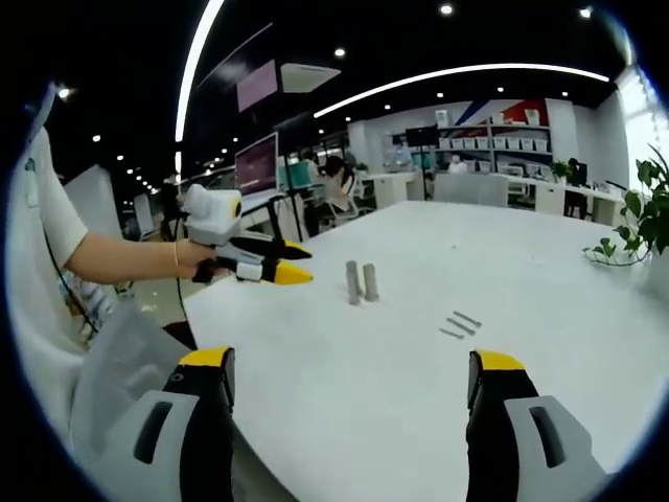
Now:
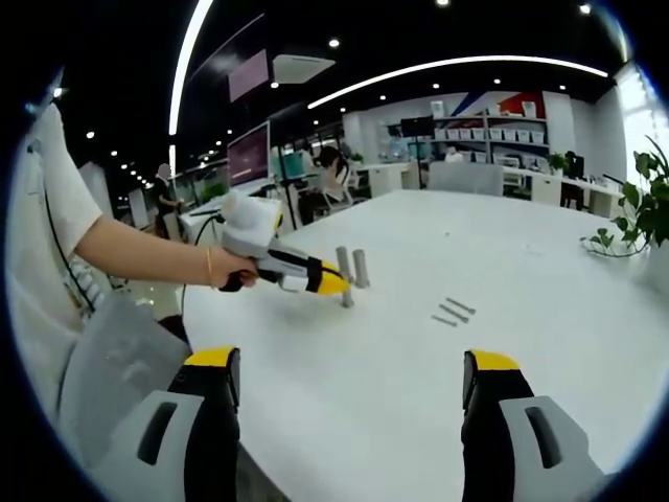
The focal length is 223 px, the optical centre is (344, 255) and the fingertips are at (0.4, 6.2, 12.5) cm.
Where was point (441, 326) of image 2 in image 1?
[448, 338]
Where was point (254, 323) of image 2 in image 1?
[261, 330]
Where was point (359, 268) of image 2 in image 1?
[368, 282]
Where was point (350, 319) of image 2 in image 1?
[360, 331]
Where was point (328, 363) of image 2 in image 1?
[338, 372]
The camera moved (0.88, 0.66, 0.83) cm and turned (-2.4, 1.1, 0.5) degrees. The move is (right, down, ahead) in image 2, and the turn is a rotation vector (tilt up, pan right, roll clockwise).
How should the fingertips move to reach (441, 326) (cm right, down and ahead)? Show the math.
Match in image 1: (448, 338)
Lens distortion: too large to triangulate
Depth: about 26.4 cm
Right of the camera: about 12.8 cm
Down from the camera: about 9.3 cm
Offset = (right, down, depth) - fingertips = (12.8, 9.3, 26.4) - (0.4, 6.2, 12.5) = (12.4, 3.1, 13.9) cm
Would closing now pinch that exact spot? no
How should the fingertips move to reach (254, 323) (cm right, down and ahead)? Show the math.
Match in image 1: (261, 330)
Lens distortion: small
With the camera's turn undone = (261, 330) rotated by (2.4, -1.1, -0.5) degrees = (258, 321)
Disparity in x = 258 - 254 = 4 px, too small to triangulate
Depth: about 32.9 cm
Right of the camera: about -14.7 cm
Down from the camera: about 11.0 cm
Offset = (right, down, depth) - fingertips = (-14.7, 11.0, 32.9) - (0.4, 6.2, 12.5) = (-15.1, 4.8, 20.4) cm
Would closing now pinch that exact spot? no
